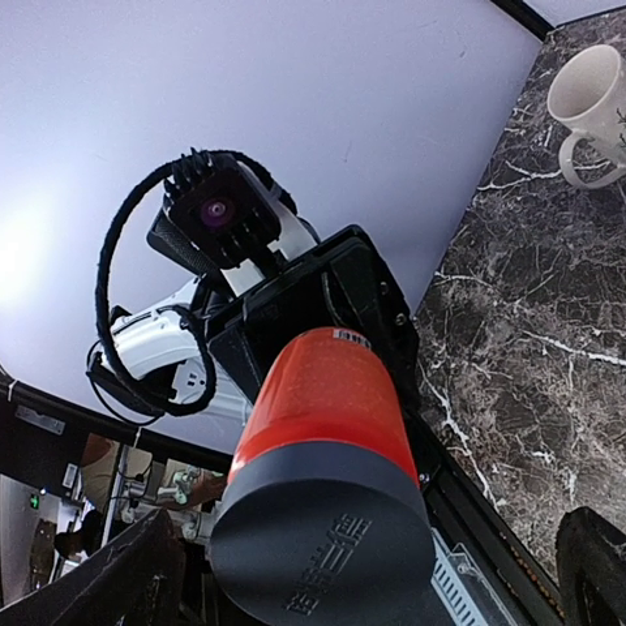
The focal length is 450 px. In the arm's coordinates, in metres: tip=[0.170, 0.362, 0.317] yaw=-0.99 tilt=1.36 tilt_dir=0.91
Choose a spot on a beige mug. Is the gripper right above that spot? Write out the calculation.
Beige mug: at (582, 90)
Where the gripper would land: (370, 540)
Error right in the picture ≈ 0.097 m
Error up in the picture ≈ 0.390 m
Picture right, in the arm's axes = (cos(yaw), sin(yaw)) = (cos(-0.99), sin(-0.99)) = (0.549, -0.836)
Picture up, in the arm's axes = (-sin(yaw), cos(yaw)) = (0.836, 0.549)
Move = error right * picture right + error up * picture up = 0.097 * (0.549, -0.836) + 0.390 * (0.836, 0.549) = (0.379, 0.133) m
Target = tip + move = (0.170, 0.362) + (0.379, 0.133) = (0.549, 0.495) m
Length of the move = sqrt(0.379^2 + 0.133^2) = 0.402 m
Lined up (within 0.02 m)? 0.402 >= 0.02, so no
